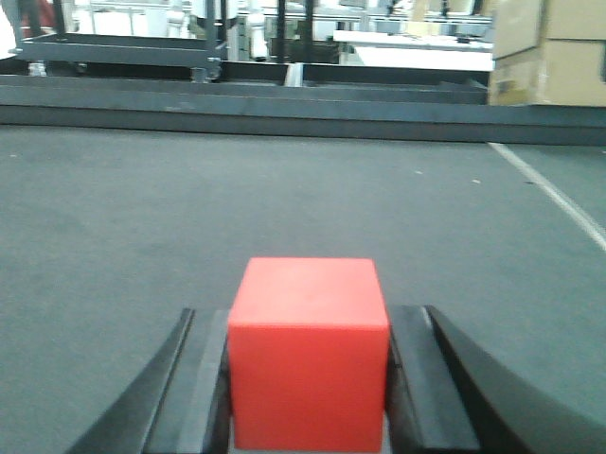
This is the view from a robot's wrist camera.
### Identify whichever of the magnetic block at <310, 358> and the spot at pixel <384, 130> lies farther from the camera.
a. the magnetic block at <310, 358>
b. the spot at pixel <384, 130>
b

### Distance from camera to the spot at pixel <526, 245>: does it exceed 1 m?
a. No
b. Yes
a

